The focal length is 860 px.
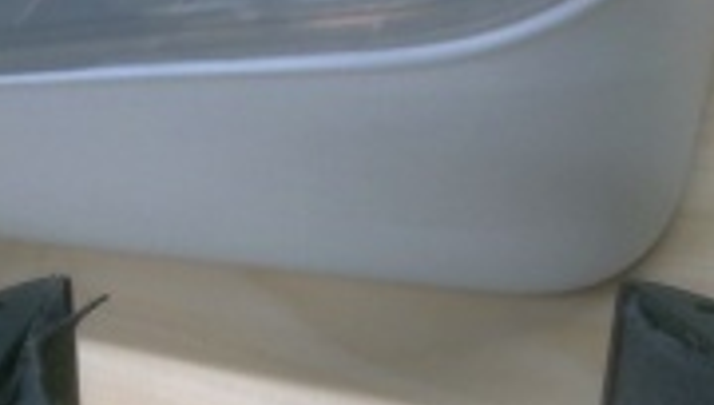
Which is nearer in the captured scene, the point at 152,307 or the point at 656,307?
the point at 656,307

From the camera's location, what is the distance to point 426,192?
0.598ft

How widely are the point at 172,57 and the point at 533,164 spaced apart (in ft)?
0.239

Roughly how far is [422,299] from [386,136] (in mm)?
62

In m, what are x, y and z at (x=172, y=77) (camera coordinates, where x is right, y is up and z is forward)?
(-0.038, 0.025, 0.175)

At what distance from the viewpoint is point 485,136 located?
0.535ft

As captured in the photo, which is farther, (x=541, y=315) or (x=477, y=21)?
(x=541, y=315)

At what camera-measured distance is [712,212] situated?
0.693ft

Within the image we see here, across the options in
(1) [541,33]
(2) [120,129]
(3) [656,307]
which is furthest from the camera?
(2) [120,129]

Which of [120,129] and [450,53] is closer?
[450,53]

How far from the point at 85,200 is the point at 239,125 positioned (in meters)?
0.076

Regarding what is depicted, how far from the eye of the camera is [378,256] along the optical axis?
0.211 metres

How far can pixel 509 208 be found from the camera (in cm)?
17.9

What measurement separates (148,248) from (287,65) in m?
0.111

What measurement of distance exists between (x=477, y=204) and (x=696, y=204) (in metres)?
0.064

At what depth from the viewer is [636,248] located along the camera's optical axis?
19.7cm

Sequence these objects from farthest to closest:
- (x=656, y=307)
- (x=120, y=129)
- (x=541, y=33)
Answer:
(x=120, y=129), (x=541, y=33), (x=656, y=307)

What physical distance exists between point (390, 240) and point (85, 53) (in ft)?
0.262

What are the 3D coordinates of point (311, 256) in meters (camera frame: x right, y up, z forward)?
(-0.012, -0.014, 0.222)

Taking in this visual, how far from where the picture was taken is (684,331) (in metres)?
0.088

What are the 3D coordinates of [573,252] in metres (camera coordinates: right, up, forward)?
(0.045, -0.011, 0.190)

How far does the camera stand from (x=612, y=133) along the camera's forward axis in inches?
6.48

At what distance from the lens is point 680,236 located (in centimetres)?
20.9
